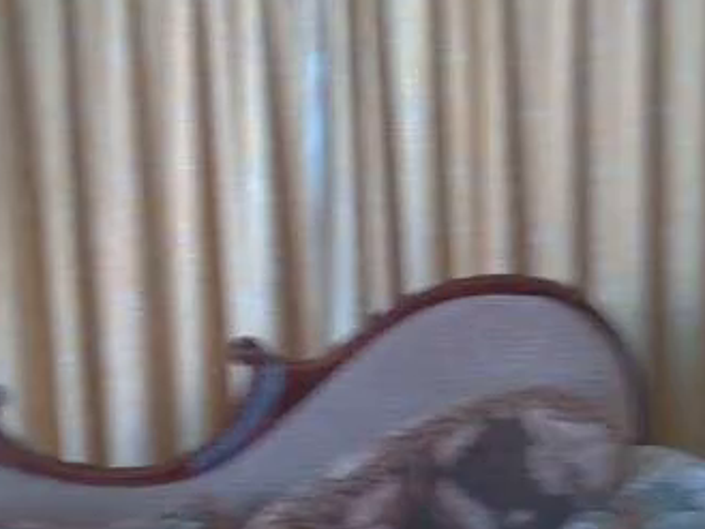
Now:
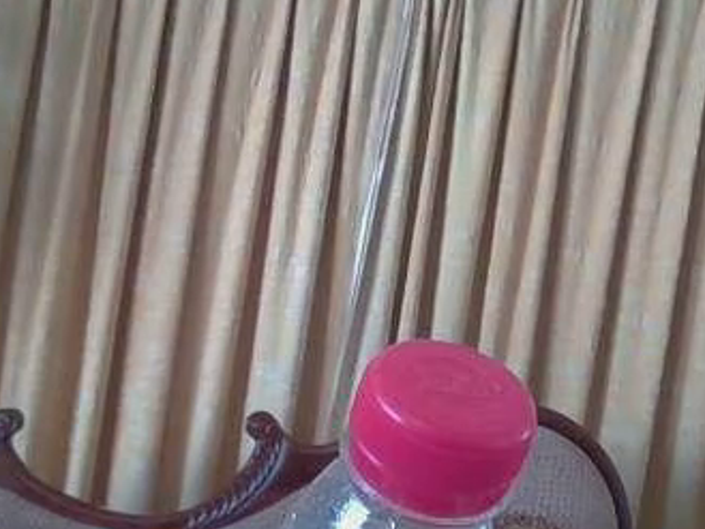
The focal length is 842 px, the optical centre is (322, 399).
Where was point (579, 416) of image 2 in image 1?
[569, 280]
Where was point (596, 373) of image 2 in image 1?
[579, 233]
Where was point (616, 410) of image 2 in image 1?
[605, 266]
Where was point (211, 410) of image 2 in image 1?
[196, 347]
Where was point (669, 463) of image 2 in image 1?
[669, 309]
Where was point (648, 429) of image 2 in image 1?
[641, 279]
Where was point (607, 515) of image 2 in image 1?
[615, 372]
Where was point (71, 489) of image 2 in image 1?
[72, 453]
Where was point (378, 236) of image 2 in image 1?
[328, 134]
